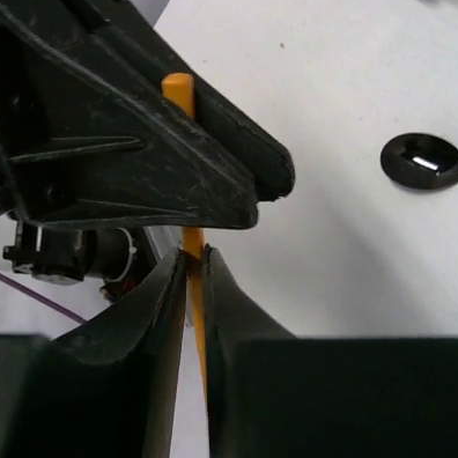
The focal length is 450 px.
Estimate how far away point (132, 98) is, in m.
0.12
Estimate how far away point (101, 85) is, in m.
0.12
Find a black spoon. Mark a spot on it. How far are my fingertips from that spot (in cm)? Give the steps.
Where the fingertips would meet: pixel (195, 256), depth ≈ 14.9 cm
Black spoon: pixel (420, 161), depth ≈ 30.3 cm
Ahead = object depth - fingertip depth = 30.3 - 14.9 = 15.4 cm
Right of the fingertips ≈ 14.5 cm
Down from the fingertips ≈ -4.6 cm
Straight-line distance = √(ahead² + right² + down²) = √(15.4² + 14.5² + (-4.6)²) = 21.6 cm
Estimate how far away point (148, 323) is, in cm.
8.4
